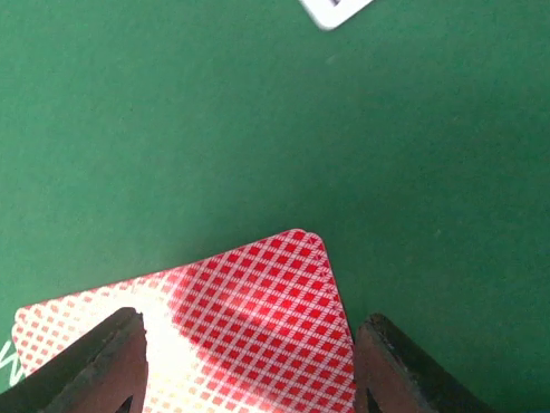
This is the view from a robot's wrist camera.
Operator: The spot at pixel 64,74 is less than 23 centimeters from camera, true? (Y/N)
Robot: Y
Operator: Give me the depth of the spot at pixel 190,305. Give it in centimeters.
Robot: about 11 centimeters
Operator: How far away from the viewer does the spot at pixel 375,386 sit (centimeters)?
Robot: about 8 centimeters
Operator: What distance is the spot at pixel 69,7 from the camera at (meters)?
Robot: about 0.11 meters
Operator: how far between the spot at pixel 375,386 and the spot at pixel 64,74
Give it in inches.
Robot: about 4 inches
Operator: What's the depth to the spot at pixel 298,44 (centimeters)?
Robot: about 10 centimeters
